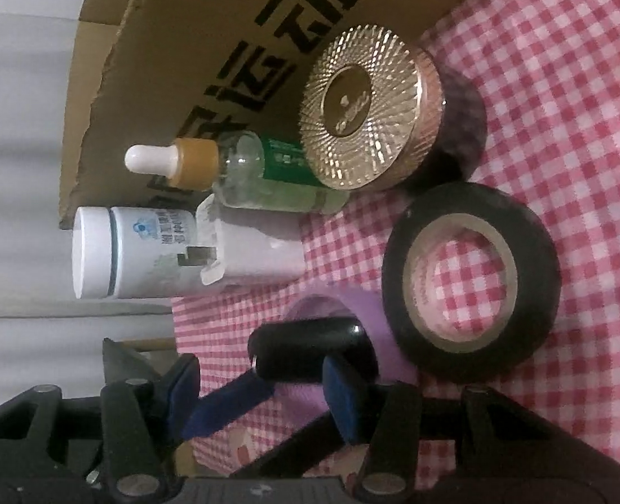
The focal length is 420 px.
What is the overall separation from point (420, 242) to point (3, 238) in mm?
1160

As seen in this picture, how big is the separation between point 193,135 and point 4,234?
106.7 centimetres

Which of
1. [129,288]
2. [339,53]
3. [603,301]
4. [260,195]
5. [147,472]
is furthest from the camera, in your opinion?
[129,288]

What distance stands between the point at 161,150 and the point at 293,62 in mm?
62

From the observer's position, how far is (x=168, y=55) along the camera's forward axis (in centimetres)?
13.2

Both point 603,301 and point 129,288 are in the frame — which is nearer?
point 603,301

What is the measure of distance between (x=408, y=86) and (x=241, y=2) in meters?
0.060

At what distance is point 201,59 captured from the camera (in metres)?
0.139

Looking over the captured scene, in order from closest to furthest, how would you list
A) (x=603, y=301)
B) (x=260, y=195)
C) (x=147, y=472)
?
(x=147, y=472)
(x=603, y=301)
(x=260, y=195)

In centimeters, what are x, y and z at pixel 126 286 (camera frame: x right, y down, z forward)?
(-9.6, 1.8, 20.6)

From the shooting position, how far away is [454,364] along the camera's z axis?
0.439ft

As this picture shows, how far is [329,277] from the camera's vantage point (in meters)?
0.207

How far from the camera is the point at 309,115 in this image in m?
0.148

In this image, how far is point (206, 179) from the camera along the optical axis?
0.517 ft

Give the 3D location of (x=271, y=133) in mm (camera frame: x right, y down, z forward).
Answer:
(-18, -58, 201)

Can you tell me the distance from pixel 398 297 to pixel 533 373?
0.187 ft

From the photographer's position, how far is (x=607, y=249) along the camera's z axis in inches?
4.08

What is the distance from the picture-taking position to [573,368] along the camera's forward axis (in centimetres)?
11.0

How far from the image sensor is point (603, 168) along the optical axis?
0.340ft

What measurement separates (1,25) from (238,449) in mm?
1466

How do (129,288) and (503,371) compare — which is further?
(129,288)

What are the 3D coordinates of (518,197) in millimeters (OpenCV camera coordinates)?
(70, -18, 128)

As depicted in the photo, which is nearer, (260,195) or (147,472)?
(147,472)
